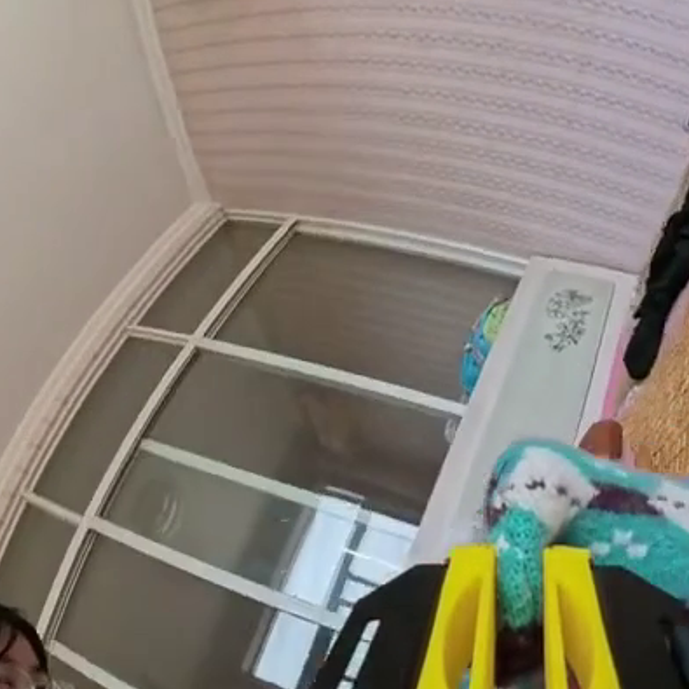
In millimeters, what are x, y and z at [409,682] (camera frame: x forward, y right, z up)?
(66, 8, -54)

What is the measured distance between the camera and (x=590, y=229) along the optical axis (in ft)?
6.80

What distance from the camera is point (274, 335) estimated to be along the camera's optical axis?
2452 millimetres

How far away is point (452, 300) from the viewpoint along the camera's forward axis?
2422 millimetres

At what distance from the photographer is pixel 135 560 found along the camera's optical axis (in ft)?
6.01

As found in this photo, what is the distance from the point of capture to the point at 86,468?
220.8 cm

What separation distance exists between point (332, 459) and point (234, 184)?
1.79 meters

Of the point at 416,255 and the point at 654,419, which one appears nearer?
the point at 654,419

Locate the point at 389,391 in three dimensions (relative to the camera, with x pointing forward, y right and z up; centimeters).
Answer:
(199.0, 17.9, -18.5)

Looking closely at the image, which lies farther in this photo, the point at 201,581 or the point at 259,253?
the point at 259,253

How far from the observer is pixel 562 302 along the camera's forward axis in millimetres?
2044

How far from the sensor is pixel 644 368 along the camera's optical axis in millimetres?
1232

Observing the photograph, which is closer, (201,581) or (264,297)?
(201,581)

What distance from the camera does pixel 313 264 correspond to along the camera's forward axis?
8.919ft

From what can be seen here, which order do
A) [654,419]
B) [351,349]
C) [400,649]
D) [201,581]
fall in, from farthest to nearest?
[351,349], [201,581], [654,419], [400,649]

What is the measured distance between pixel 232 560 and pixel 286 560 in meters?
0.21

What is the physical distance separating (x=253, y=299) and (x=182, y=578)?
4.612 feet

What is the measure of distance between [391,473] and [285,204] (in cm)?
171.0

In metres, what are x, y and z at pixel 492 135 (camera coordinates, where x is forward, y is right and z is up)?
(2.029, 0.545, 0.916)

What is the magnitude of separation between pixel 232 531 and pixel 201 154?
207.0 cm

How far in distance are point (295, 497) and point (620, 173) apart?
5.977ft

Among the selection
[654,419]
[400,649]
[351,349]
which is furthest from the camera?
[351,349]

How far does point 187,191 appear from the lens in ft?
9.93
